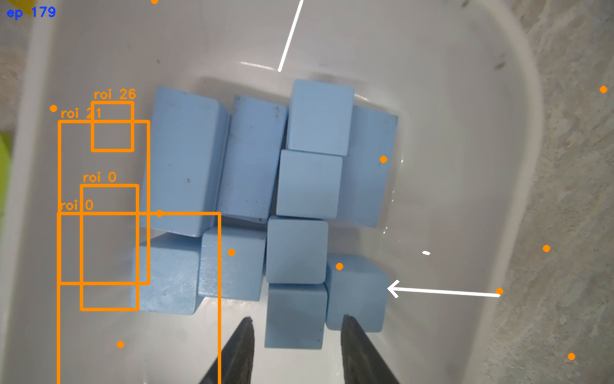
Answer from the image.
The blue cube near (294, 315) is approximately 2.9 cm in width.
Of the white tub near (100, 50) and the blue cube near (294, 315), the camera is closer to the white tub.
